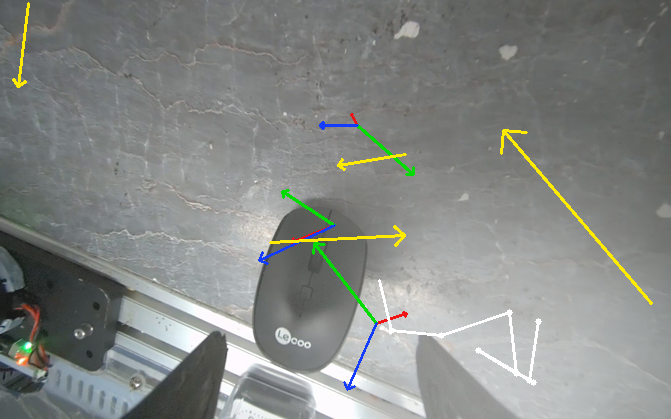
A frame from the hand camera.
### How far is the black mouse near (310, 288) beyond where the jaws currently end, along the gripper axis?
approximately 3.3 centimetres

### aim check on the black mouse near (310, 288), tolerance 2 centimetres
yes

